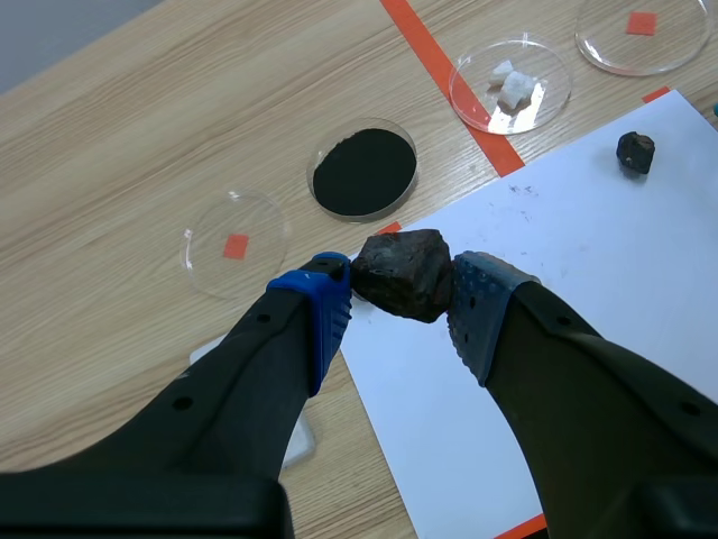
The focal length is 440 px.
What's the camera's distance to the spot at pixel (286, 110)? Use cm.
Seen from the camera, the spot at pixel (286, 110) lies at a depth of 39 cm.
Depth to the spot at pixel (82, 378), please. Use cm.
The range from the camera to the spot at pixel (82, 378) is 35 cm.
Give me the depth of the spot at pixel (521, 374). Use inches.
The spot at pixel (521, 374) is at a depth of 4 in.
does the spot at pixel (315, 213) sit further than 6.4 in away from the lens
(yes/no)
yes
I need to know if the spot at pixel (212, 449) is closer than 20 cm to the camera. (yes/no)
yes
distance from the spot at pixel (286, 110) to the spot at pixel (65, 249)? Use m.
A string stretched from the spot at pixel (286, 110) to the spot at pixel (65, 249) would measure 0.24 m.
